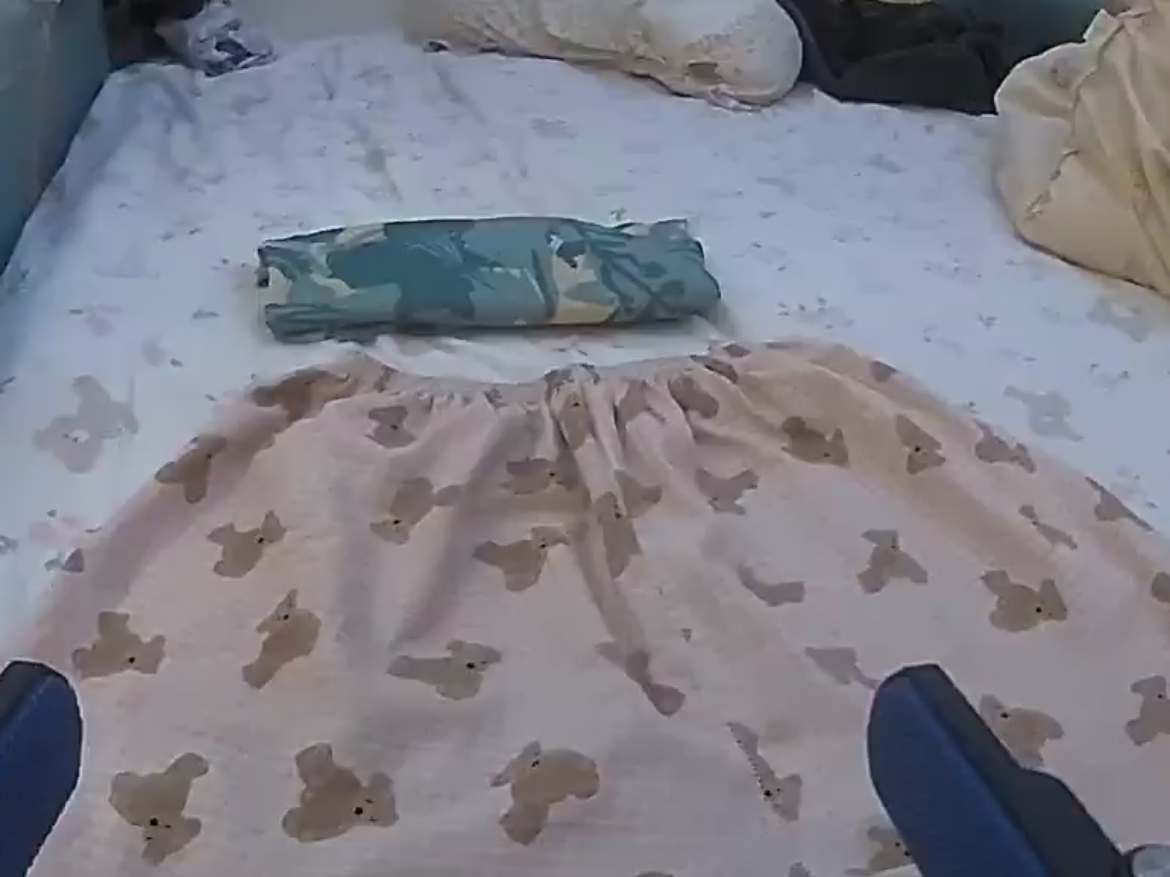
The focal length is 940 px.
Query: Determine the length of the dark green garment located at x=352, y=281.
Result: 30.7 cm
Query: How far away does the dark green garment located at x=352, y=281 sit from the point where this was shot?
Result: 61.4 cm
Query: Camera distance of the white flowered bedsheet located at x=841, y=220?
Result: 81.4 cm
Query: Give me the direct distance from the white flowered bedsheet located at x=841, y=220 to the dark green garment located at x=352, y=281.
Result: 47.7 cm
